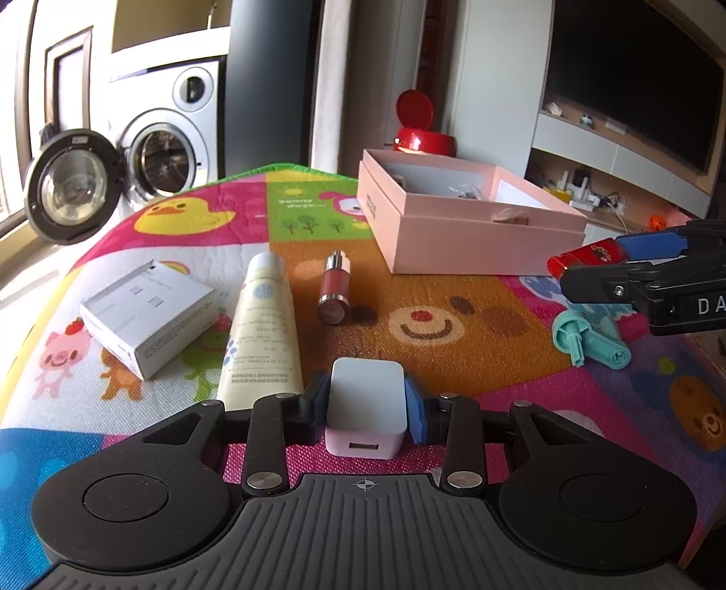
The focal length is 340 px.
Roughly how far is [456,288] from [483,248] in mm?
44

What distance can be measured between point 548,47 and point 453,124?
699mm

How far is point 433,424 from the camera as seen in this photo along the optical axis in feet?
0.32

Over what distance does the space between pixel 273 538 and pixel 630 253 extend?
0.25 m

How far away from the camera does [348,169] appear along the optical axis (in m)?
1.40

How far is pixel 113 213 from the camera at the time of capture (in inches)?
47.07

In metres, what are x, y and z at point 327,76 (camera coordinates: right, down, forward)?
(-0.126, -0.780, 1.000)

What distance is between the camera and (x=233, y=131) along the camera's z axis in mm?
1112

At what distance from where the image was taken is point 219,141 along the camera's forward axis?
44.48 inches

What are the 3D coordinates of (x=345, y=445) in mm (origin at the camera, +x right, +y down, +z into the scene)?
(-7, 56, 122)

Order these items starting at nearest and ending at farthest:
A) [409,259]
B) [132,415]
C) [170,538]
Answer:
[170,538] → [132,415] → [409,259]

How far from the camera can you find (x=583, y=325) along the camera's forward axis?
193mm

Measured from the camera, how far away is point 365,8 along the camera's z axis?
1.01m

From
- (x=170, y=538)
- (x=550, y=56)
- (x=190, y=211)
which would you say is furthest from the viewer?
(x=550, y=56)

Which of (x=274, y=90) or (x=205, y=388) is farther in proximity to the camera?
(x=274, y=90)

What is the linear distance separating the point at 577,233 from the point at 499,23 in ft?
5.20

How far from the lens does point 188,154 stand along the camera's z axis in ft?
3.77

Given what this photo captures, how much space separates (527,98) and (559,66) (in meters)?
0.32

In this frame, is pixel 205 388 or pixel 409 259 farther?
pixel 409 259

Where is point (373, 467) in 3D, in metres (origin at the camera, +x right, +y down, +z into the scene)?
(0.004, 0.071, 0.131)

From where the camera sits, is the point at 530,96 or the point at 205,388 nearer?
the point at 205,388

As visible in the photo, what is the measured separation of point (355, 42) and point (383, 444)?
58.45 inches

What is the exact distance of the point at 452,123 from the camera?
1474 millimetres
